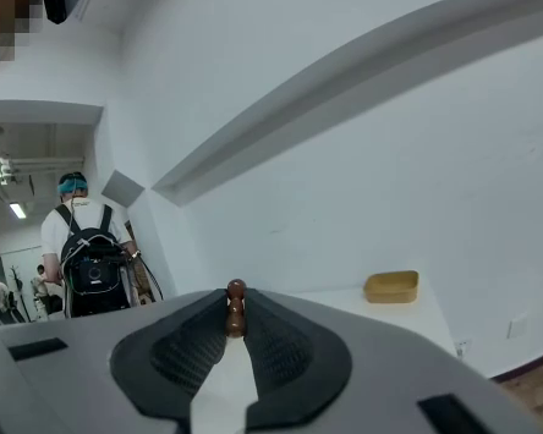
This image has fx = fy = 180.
[request] Any idea how far the point at (x=394, y=230) is from the point at (x=305, y=48)? (in cm) No need to be exact. Number only.
[reply] 65
[request] Which has more distance from the camera: the point at (x=208, y=174) or the point at (x=323, y=55)?
[reply] point at (x=208, y=174)
[request] How far away does the point at (x=394, y=230) sit from the point where this was shot? (in cm) No need to be exact. Number only.
[reply] 59
[request] What's the range from the camera to the point at (x=182, y=181)? (in cm) No need to be exact. Number only.
[reply] 101
[request] Order the point at (x=305, y=48) and the point at (x=92, y=139) by distance to the camera: which is closest?
[reply] point at (x=305, y=48)
[request] Estimate the true distance between the point at (x=91, y=99) and the point at (x=323, y=55). (in cm) No need to be exact. Number only.
[reply] 142
[request] Depth reading at the point at (x=91, y=99)? (in cm) No need to be exact. Number only.
[reply] 72
